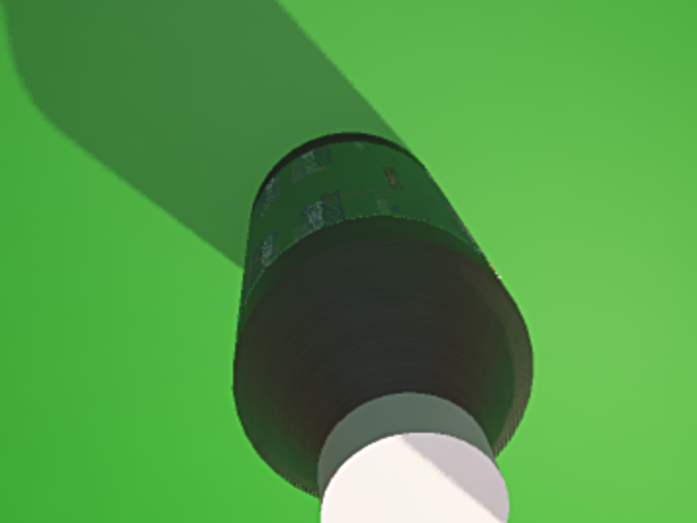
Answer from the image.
The depth of the bottle seen at (380,361) is 154 mm.
Going straight from the bottle seen at (380,361) to the spot at (318,404) covers 14 mm.
Measured from the camera, the spot at (218,134) is 270 mm away.
Measured from the camera, the spot at (398,81) is 269 mm away.
The extra depth of the spot at (374,145) over the spot at (318,404) is 101 mm.
